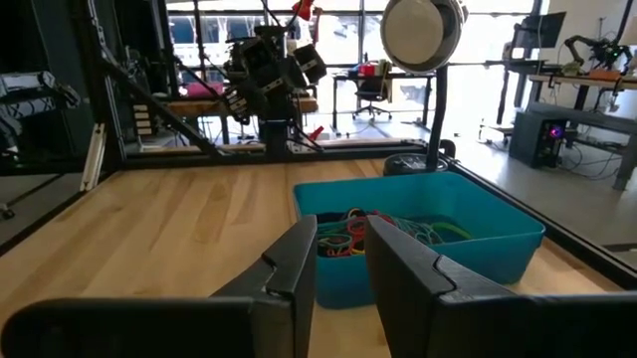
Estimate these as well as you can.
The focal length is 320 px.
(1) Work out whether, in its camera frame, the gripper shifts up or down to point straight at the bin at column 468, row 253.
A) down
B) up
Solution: A
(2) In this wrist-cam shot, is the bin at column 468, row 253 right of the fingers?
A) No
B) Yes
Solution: B
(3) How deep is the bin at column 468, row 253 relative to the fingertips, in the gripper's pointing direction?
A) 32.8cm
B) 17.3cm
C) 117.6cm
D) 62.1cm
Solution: B
